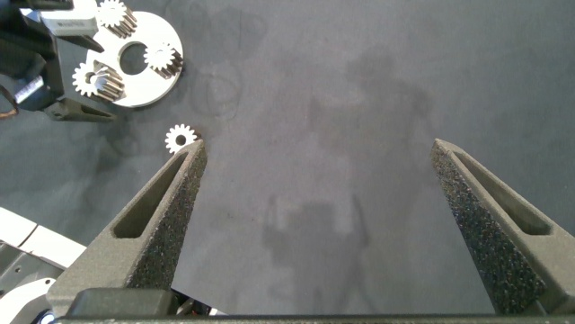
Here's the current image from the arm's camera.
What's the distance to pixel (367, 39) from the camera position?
About 39.5 centimetres.
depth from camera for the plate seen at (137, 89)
Depth: 40.1 centimetres.
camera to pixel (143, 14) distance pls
Roughly 40.8 centimetres.
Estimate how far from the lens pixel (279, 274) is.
37.2 centimetres or so.
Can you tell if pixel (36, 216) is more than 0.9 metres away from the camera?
No.
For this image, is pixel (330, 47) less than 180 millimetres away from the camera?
No.
